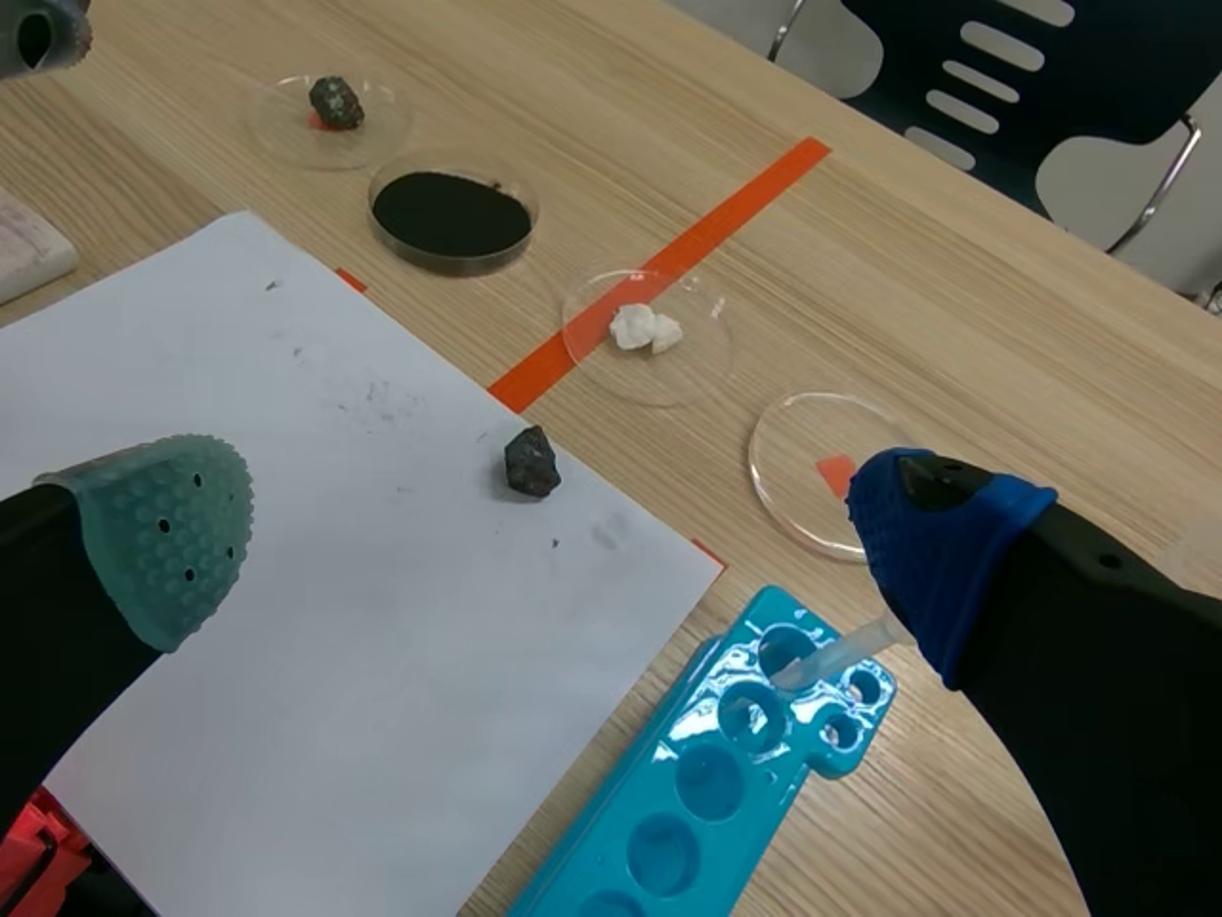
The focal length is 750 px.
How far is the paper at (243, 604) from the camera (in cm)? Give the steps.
Real span: about 21.6 cm
Edge pixels: (80, 821), (434, 354)
Apparent span = sqrt((434 - 80)^2 + (821 - 354)^2) = 586 px
Distance from the camera = focal length * real span / apparent span = 750 * 21.6 / 586 = 27.6 cm
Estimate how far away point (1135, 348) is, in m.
0.46
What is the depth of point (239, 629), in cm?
26.7
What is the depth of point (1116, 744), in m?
0.07
